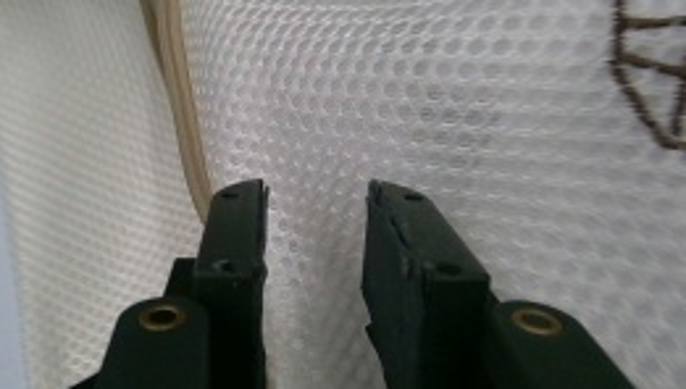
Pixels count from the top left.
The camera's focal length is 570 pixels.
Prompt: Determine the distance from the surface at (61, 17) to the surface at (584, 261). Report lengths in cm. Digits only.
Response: 22.6

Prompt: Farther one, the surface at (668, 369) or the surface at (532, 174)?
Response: surface at (532, 174)

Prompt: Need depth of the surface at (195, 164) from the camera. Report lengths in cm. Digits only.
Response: 18.5

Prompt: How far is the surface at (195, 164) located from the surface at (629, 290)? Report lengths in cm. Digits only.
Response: 12.5

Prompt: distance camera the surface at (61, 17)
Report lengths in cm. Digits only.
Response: 23.8

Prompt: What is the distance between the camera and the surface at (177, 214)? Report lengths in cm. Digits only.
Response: 19.0

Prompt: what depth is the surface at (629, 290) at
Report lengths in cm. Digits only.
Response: 12.7

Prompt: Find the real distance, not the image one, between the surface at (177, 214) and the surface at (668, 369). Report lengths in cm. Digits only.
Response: 14.0

